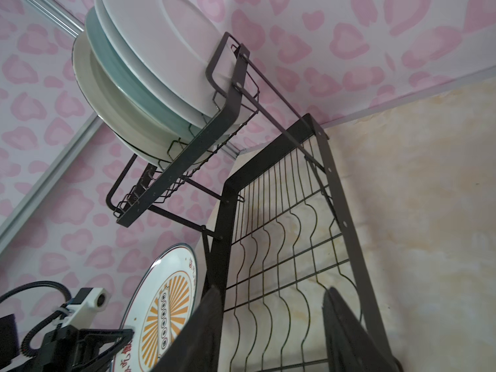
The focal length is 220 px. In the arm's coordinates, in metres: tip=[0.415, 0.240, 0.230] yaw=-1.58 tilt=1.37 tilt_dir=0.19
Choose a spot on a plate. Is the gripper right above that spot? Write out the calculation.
Plate: pixel (158, 313)
Going straight down, the gripper lands at: (437, 371)
Offset right in the picture ≈ -0.323 m
Offset up in the picture ≈ 0.080 m
Picture right, in the arm's axes = (cos(yaw), sin(yaw)) = (cos(-1.58), sin(-1.58)) = (-0.009, -1.000)
Picture up, in the arm's axes = (-sin(yaw), cos(yaw)) = (1.000, -0.009)
Move = offset right × picture right + offset up × picture up = -0.323 × (-0.009, -1.000) + 0.080 × (1.000, -0.009) = (0.083, 0.322) m
Target = tip + move = (0.415, 0.240) + (0.083, 0.322) = (0.498, 0.562) m
Distance to move = √(0.083² + 0.322²) = 0.333 m
Lined up (within 0.02 m)? 0.333 ≥ 0.02, so no
